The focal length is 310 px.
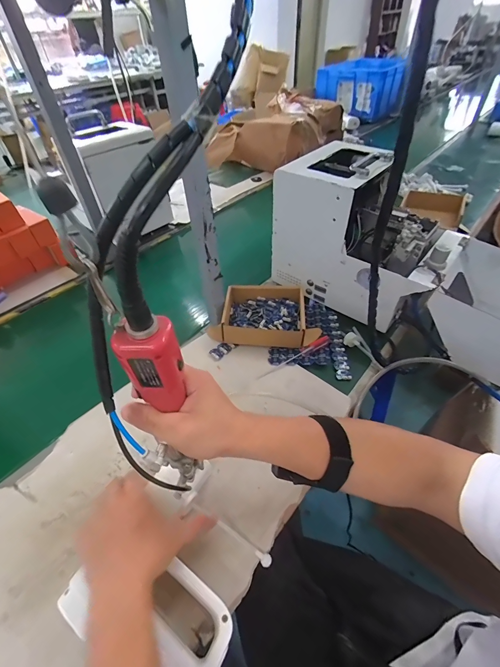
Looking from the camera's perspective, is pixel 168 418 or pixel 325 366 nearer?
pixel 168 418

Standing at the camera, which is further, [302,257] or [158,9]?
[302,257]

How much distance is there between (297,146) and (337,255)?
0.758 m

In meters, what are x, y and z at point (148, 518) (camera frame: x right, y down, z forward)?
(-0.118, 0.214, 0.356)

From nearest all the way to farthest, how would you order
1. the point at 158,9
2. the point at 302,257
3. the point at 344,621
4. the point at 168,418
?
the point at 168,418 → the point at 158,9 → the point at 344,621 → the point at 302,257

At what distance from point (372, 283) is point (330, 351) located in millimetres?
226

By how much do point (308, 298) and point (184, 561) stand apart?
54.5cm

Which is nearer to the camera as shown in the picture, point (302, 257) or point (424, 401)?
point (302, 257)

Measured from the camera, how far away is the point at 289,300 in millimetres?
677

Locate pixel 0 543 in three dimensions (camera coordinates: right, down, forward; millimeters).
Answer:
(-334, 281, 411)

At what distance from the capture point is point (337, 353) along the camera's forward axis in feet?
2.009

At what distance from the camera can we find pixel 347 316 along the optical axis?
0.680 metres

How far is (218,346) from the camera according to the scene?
2.057 ft

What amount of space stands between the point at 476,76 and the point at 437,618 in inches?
107.51

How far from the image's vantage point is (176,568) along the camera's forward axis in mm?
354

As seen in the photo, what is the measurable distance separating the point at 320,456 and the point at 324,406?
0.222m

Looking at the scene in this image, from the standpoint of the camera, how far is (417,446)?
314mm

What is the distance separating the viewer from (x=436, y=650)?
39.7cm

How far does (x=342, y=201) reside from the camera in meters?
0.524

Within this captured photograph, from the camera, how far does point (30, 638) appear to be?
1.152 feet

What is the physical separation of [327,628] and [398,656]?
0.093 metres

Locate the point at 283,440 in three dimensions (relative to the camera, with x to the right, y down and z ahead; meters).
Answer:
(0.034, 0.108, 0.310)

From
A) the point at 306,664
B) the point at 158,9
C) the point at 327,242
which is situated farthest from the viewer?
the point at 327,242
